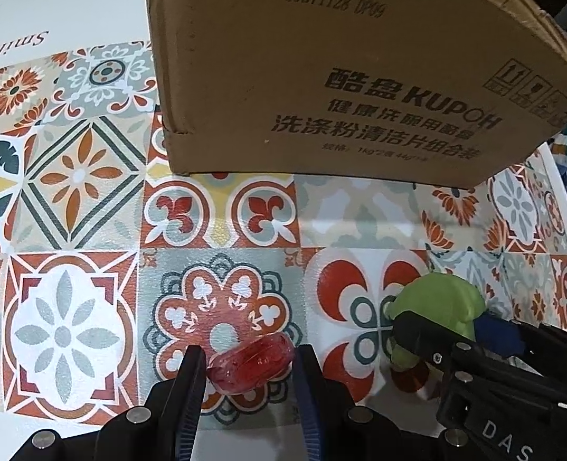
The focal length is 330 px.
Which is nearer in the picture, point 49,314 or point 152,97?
point 49,314

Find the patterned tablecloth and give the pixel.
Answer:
(62, 331)

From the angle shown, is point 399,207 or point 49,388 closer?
point 49,388

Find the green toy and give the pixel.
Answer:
[437, 297]

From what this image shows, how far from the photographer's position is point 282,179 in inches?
7.62

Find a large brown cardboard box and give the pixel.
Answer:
[331, 46]

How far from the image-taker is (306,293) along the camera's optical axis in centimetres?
17.4

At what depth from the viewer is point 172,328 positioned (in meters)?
0.152

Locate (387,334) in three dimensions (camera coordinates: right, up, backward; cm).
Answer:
(6.2, -5.8, -17.6)

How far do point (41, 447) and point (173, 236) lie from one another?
129 mm

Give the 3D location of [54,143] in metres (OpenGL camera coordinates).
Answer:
(-0.143, 0.060, -0.164)

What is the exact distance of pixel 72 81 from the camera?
181 millimetres

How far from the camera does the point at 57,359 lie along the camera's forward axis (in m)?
0.132

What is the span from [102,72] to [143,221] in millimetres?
126

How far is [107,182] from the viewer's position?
0.166 metres

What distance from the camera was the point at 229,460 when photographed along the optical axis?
0.434 feet

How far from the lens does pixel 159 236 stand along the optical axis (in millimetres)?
166

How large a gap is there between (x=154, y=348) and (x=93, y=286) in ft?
0.156

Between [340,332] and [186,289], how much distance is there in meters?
0.086
